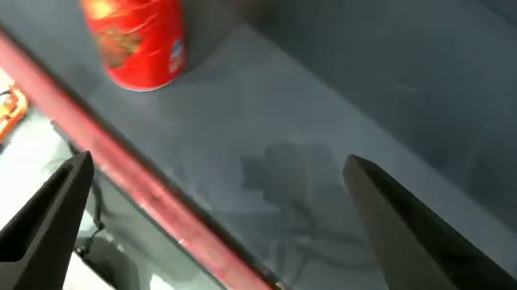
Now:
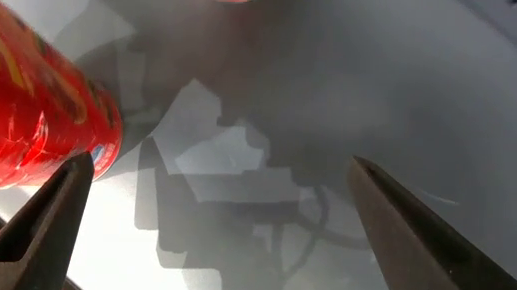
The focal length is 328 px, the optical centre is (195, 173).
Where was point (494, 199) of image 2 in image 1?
[463, 98]
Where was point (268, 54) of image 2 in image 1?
out of view
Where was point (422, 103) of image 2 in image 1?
[402, 28]
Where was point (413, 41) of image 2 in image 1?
out of view
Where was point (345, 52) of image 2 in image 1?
out of view
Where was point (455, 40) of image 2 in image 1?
out of view
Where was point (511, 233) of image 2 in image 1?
[477, 123]
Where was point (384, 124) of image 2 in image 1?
[372, 41]
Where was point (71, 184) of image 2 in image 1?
on the gripper
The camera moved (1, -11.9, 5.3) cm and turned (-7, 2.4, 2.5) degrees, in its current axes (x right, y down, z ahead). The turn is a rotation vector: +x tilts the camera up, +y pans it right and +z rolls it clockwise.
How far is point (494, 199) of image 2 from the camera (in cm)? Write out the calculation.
Same point in image 1: (463, 98)
Lens distortion: small
Corrected for the turn = (463, 98) rotated by (7, -2.4, -2.5) degrees = (446, 46)
Disparity in y = 46 - 199 = -153 px
Pixels from centre = 46 - 173 = -127 px
Depth = (focal length · move down - pixels from centre · move ahead) / disparity = (328 · (-11.9) - (-127) · 5.3) / (-153) = (-3903.2 - (-673.1)) / (-153) = -3230.1 / (-153) = 21.1 cm
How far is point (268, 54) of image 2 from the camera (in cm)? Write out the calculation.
Same point in image 1: out of view, so can't triangulate
Depth ≈ 21.1 cm
